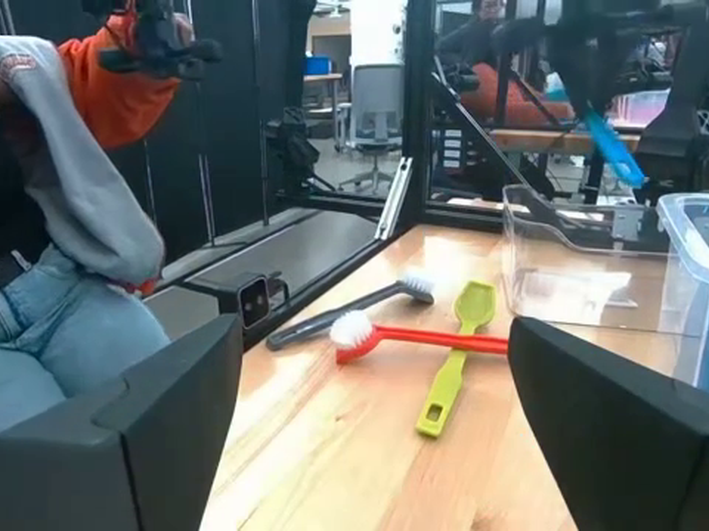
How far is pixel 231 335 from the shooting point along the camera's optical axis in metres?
0.096

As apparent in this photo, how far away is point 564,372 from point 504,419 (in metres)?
0.302

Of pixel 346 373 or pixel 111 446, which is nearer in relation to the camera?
pixel 111 446

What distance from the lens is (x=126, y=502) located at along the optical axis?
59 millimetres

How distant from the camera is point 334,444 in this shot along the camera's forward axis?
0.339 metres

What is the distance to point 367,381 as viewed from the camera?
40.7 centimetres

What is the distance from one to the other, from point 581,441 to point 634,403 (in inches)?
0.63

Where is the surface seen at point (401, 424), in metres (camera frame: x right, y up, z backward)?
(0.034, -0.119, -0.359)

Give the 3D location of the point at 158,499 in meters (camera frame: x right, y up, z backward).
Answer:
(-0.028, -0.034, -0.067)

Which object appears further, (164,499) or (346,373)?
(346,373)

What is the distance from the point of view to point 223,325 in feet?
0.318

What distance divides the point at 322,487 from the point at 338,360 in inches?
5.51

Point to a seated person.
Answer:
(22,266)

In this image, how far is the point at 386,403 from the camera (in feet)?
1.248

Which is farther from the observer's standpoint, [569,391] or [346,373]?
[346,373]

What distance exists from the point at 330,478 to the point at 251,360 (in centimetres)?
15.8

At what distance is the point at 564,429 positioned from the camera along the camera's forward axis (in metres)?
0.086

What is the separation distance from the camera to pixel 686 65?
57.4cm
